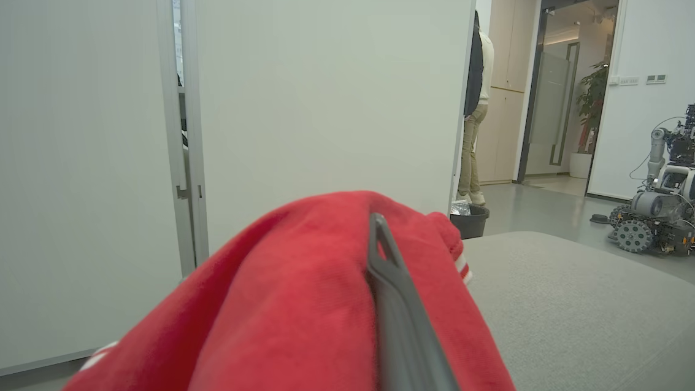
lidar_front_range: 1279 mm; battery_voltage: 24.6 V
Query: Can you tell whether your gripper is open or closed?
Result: It looks closed, though the red fabric may be hiding part of it.
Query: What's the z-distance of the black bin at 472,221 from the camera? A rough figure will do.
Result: Maybe 1449 mm.
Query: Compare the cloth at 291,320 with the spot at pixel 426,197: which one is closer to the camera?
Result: Going with the cloth at 291,320.
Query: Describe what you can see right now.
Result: A dark gripper is over a piece of red fabric with striped white trim, with pale cabinet-like panels behind it and a person standing and a wheeled robot off to the right.
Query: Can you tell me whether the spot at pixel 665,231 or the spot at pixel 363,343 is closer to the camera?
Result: The spot at pixel 363,343 is nearer the lens.
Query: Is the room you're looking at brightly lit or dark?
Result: Fairly bright, even indoor light
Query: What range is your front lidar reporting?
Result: The front lidar is reporting 1279 mm.
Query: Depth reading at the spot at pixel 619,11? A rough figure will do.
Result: Estimated at 3053 mm.
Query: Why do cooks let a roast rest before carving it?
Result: So it keeps more of its juices
